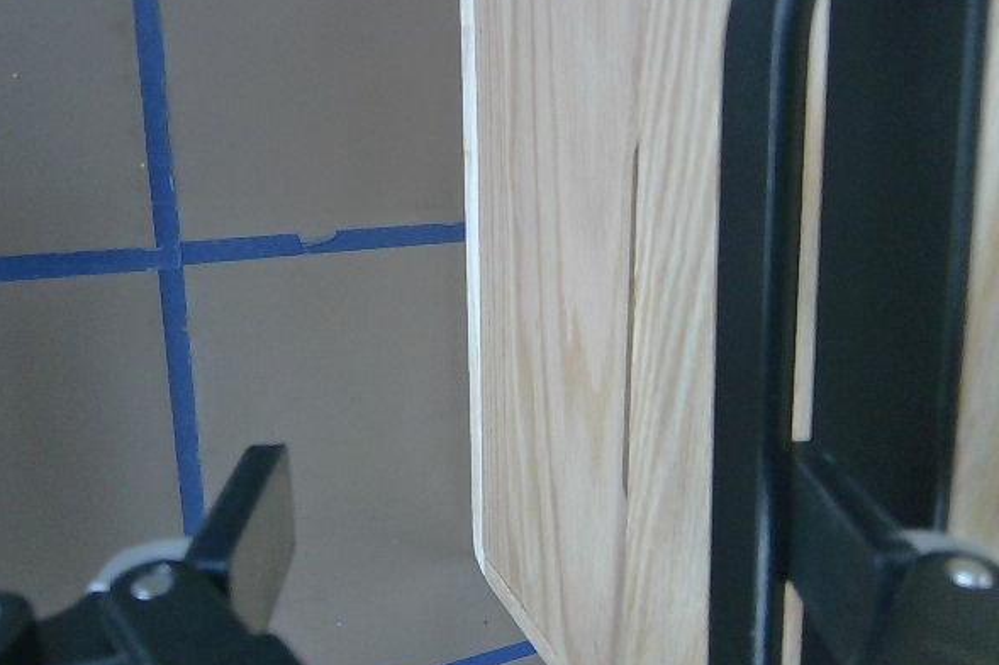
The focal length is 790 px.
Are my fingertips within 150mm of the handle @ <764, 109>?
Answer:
Yes.
